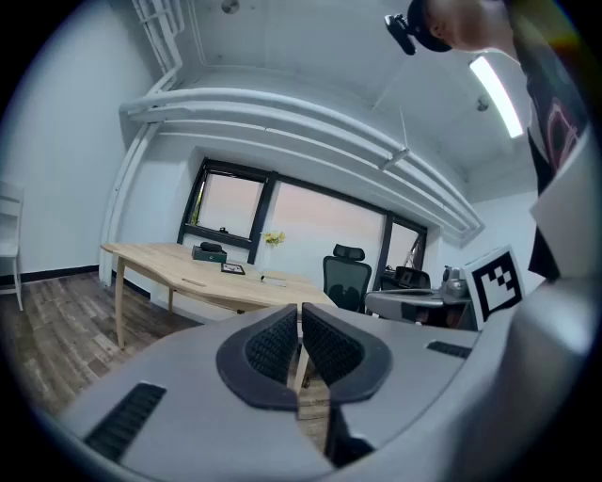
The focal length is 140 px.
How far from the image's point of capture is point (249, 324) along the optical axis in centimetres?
7.6

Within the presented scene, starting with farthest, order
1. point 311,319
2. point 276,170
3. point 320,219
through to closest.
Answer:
point 320,219 > point 276,170 > point 311,319

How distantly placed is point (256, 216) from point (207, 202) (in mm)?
718

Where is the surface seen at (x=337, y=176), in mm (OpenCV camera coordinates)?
(404, -668, 1447)

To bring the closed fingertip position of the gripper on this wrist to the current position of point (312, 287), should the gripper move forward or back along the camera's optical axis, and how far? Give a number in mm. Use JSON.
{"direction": "forward", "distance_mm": 839}

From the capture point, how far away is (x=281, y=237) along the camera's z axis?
3.406ft

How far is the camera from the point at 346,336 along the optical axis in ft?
0.21

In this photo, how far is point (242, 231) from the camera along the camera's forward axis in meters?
1.67

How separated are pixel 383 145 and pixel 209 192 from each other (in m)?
1.97

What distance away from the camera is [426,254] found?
189.9cm

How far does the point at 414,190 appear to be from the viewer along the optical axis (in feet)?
4.91

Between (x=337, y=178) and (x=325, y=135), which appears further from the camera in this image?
(x=337, y=178)

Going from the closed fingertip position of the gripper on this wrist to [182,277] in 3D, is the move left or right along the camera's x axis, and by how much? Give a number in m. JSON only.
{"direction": "left", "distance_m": 0.534}

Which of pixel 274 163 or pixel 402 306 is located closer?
pixel 402 306

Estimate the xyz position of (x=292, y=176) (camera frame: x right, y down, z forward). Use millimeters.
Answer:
(-95, -736, 1620)

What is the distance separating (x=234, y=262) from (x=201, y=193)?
1094 millimetres

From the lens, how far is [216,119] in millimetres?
984

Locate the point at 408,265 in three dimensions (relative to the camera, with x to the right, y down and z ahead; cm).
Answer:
(188.3, 47.0, 209.0)

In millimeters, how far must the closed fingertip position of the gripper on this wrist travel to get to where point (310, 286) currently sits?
908

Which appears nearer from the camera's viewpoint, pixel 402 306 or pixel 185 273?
pixel 402 306

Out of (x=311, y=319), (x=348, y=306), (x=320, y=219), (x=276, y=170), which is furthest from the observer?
(x=320, y=219)

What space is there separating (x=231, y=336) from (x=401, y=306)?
157mm

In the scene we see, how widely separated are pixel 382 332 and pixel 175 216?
1827 millimetres

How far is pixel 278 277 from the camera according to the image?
87.3 cm

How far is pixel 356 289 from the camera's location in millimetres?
1279

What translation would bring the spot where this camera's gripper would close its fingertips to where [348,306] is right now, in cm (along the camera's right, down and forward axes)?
(44.7, 59.0, 110.9)

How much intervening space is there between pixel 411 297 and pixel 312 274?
1.60 meters
